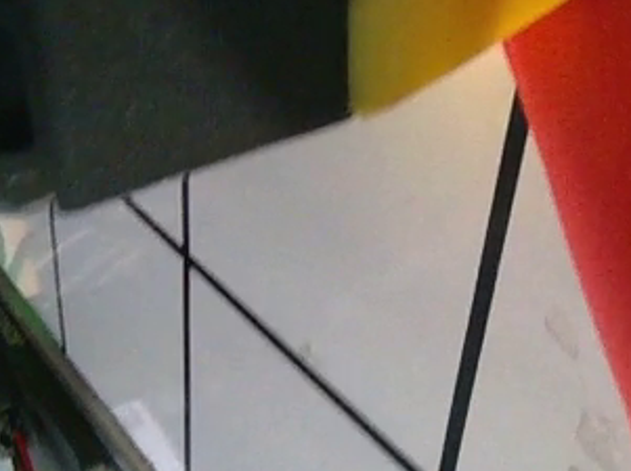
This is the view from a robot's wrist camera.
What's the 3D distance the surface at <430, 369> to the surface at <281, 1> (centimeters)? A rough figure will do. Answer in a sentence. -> In the real scene, the surface at <430, 369> and the surface at <281, 1> are separated by 9cm, point to point.
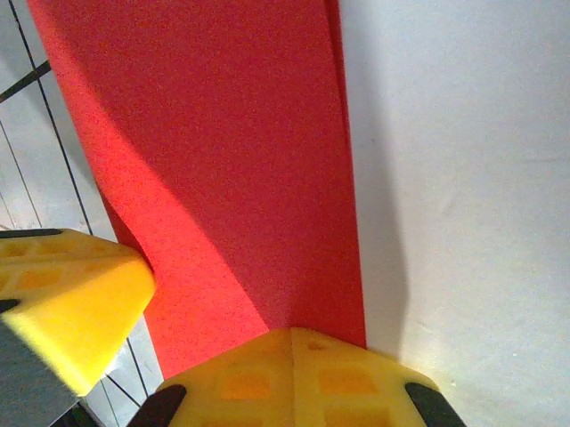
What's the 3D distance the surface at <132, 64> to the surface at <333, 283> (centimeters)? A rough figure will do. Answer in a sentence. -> In the real scene, the surface at <132, 64> and the surface at <333, 283> are separated by 8cm, point to point.
